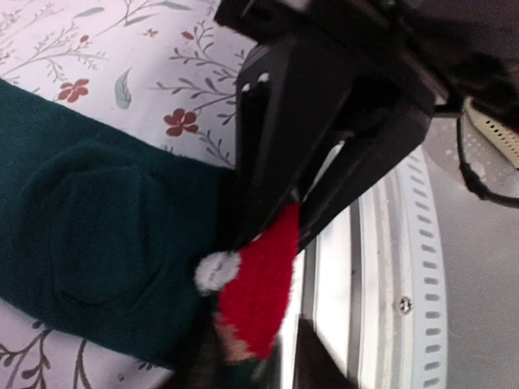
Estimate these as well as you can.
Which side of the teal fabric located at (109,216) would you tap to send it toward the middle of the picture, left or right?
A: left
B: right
A
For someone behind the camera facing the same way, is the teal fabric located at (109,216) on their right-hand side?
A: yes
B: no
B
